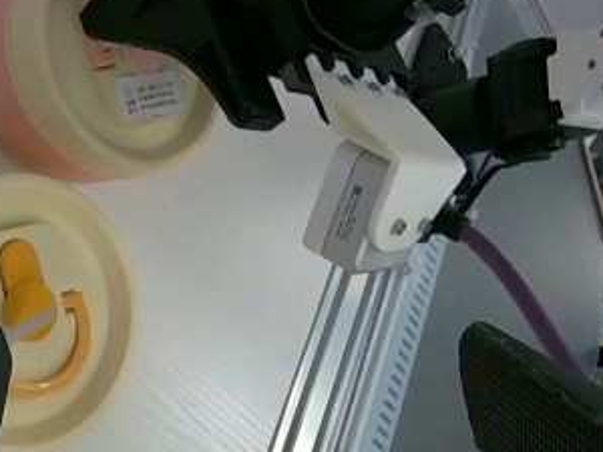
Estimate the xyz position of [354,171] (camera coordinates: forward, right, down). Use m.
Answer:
(0.275, 0.018, -0.019)

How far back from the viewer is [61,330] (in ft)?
1.045

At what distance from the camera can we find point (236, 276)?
0.502 metres

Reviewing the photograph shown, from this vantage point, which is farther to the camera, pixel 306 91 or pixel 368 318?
pixel 368 318

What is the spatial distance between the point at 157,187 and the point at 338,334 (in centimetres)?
19.7

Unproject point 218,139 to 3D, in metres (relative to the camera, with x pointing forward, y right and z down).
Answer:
(0.499, -0.054, -0.055)

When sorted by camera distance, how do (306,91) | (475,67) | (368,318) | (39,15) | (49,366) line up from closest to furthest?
(306,91), (49,366), (39,15), (368,318), (475,67)

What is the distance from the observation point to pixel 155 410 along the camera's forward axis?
438mm

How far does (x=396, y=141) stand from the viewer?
0.271 metres

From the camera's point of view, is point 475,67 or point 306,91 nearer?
point 306,91

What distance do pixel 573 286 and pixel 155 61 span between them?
28.55 inches

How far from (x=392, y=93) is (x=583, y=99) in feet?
1.029

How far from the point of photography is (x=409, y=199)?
0.276m

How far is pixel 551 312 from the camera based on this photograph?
0.901 meters

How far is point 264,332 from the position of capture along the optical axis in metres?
0.520

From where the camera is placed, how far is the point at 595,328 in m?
1.007

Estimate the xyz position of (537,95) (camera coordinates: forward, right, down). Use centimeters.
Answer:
(59.3, 17.0, -9.5)

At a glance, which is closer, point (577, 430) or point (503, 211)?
point (577, 430)

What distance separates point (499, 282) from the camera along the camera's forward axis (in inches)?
31.59

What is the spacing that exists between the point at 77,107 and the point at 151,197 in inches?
4.51

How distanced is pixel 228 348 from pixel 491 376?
14.39 inches

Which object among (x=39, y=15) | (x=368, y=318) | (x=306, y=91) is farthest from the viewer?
(x=368, y=318)

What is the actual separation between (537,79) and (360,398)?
269mm
